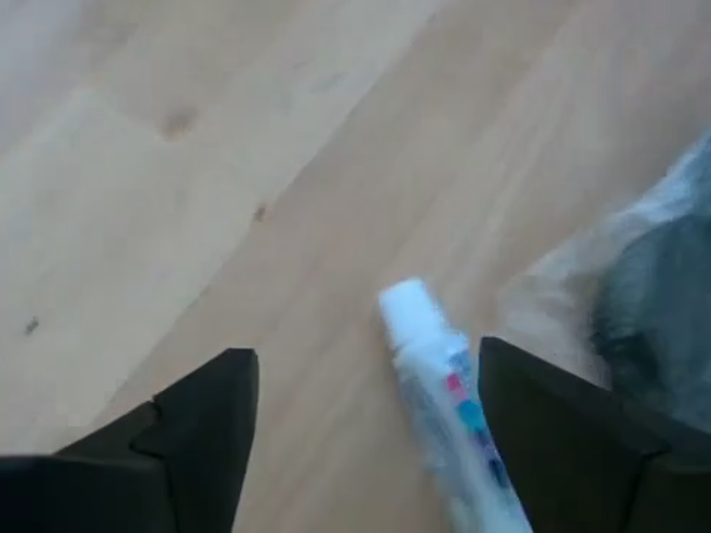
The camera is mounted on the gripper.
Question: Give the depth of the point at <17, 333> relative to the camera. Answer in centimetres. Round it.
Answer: Its depth is about 15 centimetres.

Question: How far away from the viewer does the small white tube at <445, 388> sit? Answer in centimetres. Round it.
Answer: 14 centimetres.

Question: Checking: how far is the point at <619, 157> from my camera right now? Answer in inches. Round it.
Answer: Roughly 8 inches.

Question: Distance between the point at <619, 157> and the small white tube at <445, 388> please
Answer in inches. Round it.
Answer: I get 5 inches.

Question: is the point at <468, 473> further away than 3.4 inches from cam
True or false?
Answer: True.

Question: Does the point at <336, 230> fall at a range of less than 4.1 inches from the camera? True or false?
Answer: False.

